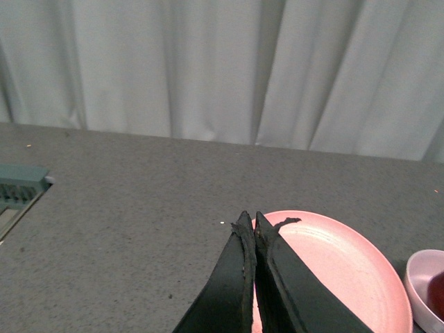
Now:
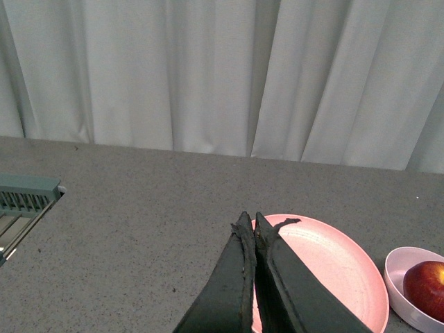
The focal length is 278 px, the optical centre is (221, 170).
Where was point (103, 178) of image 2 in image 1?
[95, 168]
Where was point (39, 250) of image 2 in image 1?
[22, 250]
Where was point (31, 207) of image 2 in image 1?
[18, 199]
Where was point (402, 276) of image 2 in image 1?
[425, 283]
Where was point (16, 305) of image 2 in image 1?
out of view
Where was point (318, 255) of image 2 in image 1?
[330, 257]
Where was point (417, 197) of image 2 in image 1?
[435, 191]
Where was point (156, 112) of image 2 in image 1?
[153, 95]
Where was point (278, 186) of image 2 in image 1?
[285, 177]
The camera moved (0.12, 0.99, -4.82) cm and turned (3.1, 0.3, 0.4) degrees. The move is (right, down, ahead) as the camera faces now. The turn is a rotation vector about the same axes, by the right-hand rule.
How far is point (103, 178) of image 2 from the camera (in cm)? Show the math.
In image 1: (95, 168)
Lens distortion: small
With the camera's turn undone = (95, 168) rotated by (-3.1, -0.3, -0.4) degrees = (93, 184)
Disparity in x = 93 - 103 = -10 px
Pixels from centre = 93 - 221 = -128 px
Depth = (focal length * move right - pixels from centre * move ahead) / disparity = (278 * 0.12 - (-128) * (-4.82)) / (-10) = (33.36 - 616.96) / (-10) = -583.6 / (-10) = 58.4 cm
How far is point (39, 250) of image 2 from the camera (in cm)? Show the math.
In image 1: (22, 250)
Lens distortion: small
With the camera's turn undone = (22, 250) rotated by (-3.1, -0.3, -0.4) degrees = (17, 268)
Disparity in x = 17 - 39 = -22 px
Pixels from centre = 17 - 221 = -204 px
Depth = (focal length * move right - pixels from centre * move ahead) / disparity = (278 * 0.12 - (-204) * (-4.82)) / (-22) = (33.36 - 983.28) / (-22) = -949.92 / (-22) = 43.2 cm
